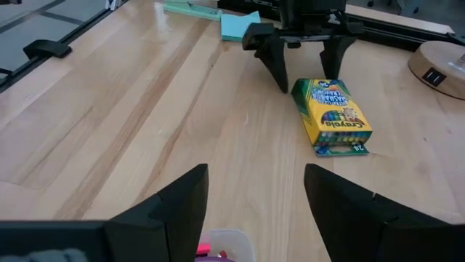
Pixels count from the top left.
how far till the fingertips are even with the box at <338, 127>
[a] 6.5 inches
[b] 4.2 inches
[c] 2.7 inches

[a] 6.5 inches

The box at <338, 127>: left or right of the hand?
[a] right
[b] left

[a] right

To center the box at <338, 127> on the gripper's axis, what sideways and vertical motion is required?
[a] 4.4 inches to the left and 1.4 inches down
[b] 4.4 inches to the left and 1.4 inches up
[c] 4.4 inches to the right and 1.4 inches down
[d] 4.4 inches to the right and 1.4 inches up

[c] 4.4 inches to the right and 1.4 inches down

